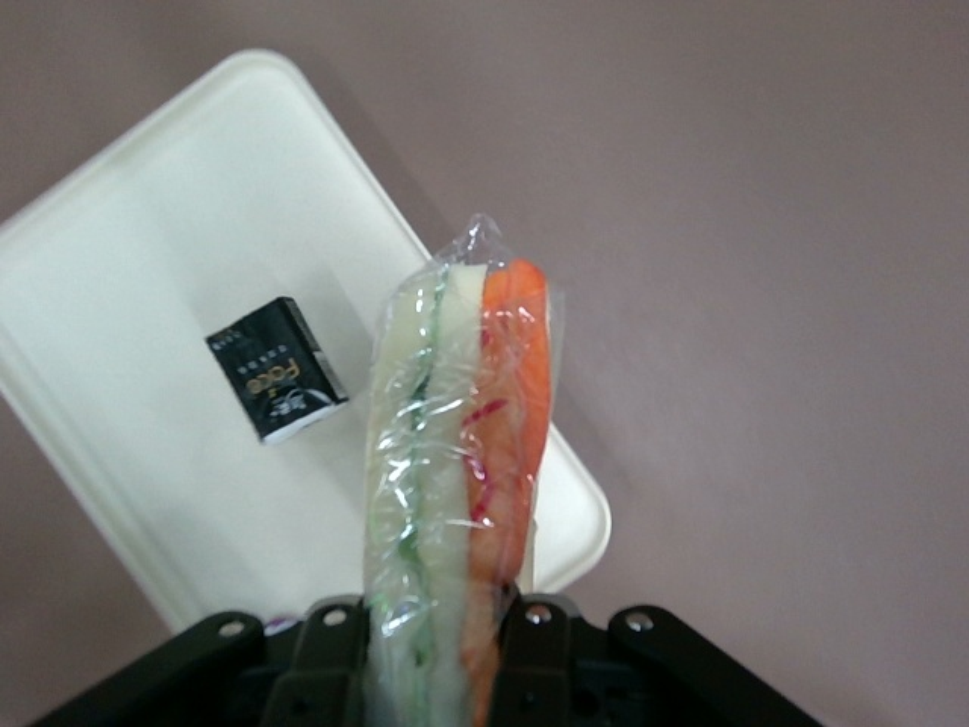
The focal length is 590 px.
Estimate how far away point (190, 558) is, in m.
0.370
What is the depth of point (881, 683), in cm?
36.6
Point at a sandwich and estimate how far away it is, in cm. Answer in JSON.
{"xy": [456, 456], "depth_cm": 14.3}
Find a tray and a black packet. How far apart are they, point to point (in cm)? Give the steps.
Tray: pixel (138, 303), depth ~ 36.6 cm
Black packet: pixel (276, 371), depth ~ 33.7 cm
Offset in the image plane ~ 10.7 cm
Depth offset = 36.6 - 33.7 = 2.9 cm
Distance = sqrt(offset in the image plane**2 + depth offset**2) = sqrt(10.7**2 + 2.9**2) = 11.1 cm
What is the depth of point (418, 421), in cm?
14.9
